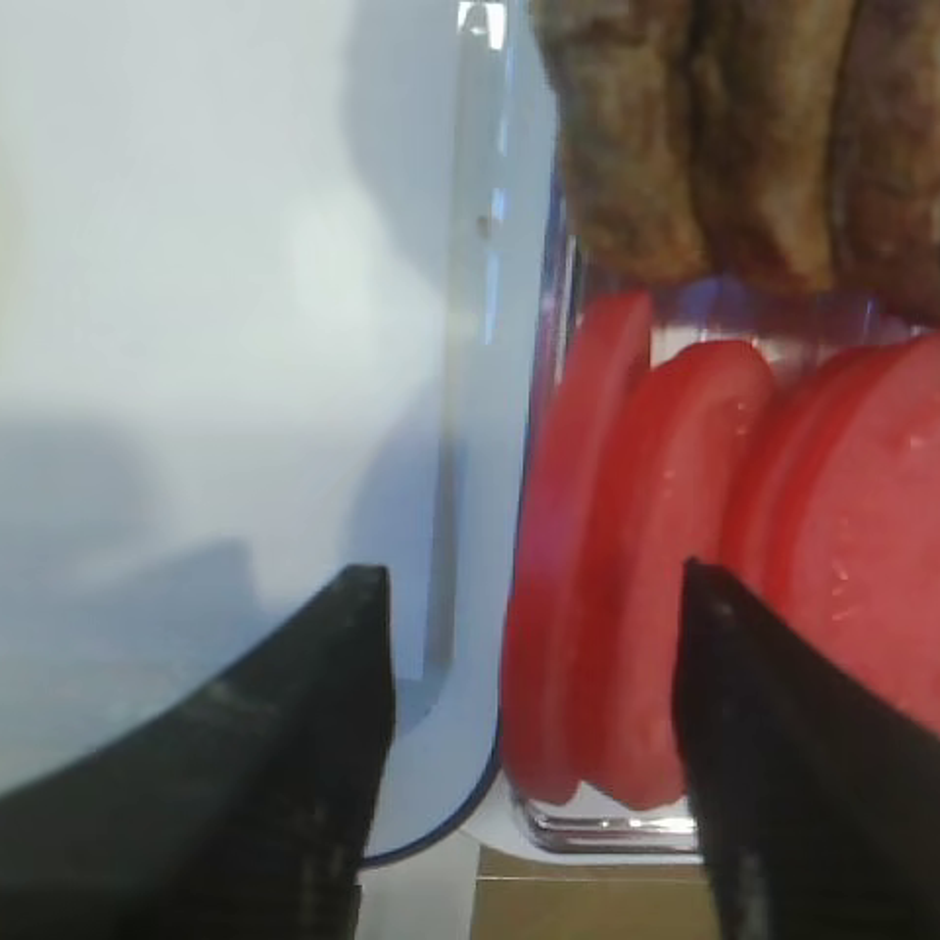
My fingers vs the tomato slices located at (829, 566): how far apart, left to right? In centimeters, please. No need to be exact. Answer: Probably 5 centimetres to the right.
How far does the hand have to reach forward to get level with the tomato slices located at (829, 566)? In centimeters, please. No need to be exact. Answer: Still 4 centimetres.
